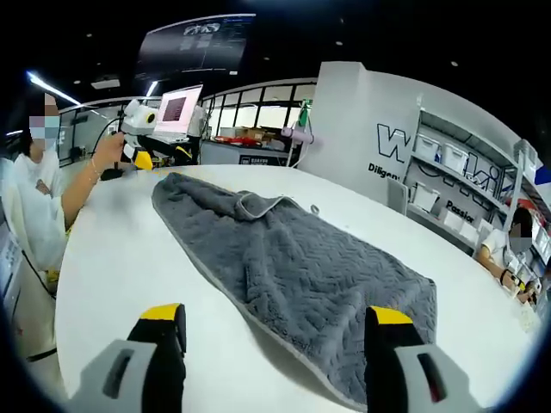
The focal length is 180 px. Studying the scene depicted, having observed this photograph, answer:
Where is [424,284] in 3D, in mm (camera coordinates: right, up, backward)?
(294, -122, -253)

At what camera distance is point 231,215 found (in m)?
0.348

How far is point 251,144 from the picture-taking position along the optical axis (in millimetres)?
2349

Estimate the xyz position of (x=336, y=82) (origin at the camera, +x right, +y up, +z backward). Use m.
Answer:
(0.956, 2.237, -2.125)

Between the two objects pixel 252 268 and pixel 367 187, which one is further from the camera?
pixel 367 187

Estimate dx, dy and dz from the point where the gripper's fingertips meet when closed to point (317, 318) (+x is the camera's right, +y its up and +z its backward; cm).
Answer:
(3.3, -4.8, -4.4)

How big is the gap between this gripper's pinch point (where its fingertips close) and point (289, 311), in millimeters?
64

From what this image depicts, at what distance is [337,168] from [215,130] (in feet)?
14.740

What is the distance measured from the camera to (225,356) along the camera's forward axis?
0.419 ft

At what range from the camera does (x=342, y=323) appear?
16.6cm

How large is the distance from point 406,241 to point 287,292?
1.553 ft

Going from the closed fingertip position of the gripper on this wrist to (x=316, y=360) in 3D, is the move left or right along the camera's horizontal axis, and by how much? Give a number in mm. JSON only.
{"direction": "right", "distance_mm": 22}

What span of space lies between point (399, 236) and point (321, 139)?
2534mm

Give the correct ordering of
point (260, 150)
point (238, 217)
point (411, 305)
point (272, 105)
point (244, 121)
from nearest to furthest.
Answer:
point (411, 305), point (238, 217), point (260, 150), point (272, 105), point (244, 121)

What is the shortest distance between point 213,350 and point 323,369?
0.099 metres

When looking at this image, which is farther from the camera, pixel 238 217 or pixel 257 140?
pixel 257 140

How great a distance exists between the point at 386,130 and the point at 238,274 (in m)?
2.751

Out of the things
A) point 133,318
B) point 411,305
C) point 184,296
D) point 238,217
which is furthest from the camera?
point 238,217

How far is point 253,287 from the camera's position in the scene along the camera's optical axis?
0.191 metres

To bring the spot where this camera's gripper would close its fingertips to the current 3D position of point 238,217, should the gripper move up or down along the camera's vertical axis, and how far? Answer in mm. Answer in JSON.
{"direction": "up", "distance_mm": 66}

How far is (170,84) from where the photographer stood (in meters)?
3.692

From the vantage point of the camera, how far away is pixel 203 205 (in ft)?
1.209

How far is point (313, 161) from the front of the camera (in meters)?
2.779

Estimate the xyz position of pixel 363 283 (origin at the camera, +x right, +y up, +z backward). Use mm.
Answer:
(134, -93, -244)

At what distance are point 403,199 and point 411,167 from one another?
1.324 m

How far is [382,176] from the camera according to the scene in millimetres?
2189

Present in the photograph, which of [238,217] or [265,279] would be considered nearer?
[265,279]
